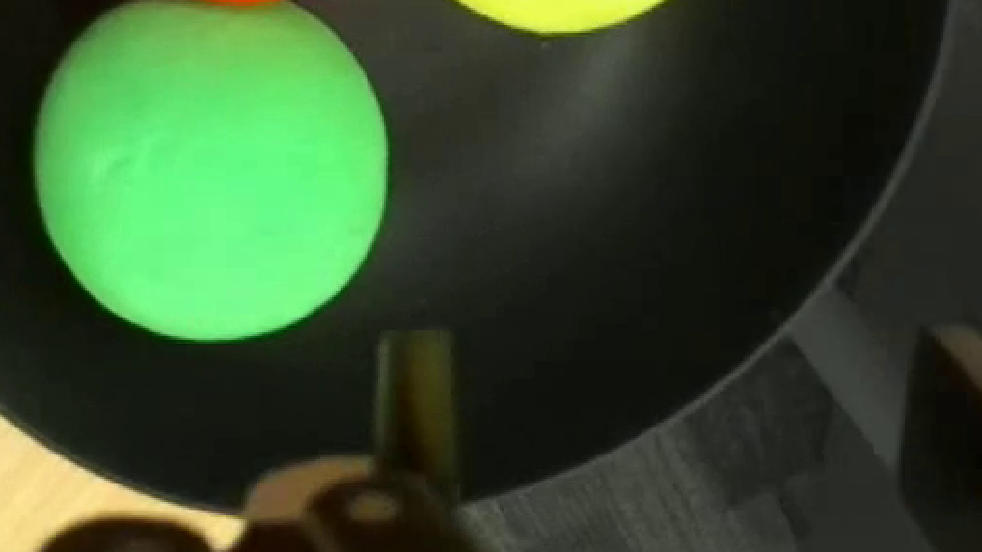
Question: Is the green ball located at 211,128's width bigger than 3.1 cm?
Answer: yes

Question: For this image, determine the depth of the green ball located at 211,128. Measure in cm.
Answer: 21.3 cm from the camera.

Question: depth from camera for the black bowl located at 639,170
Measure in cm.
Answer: I'd say 27.6 cm.

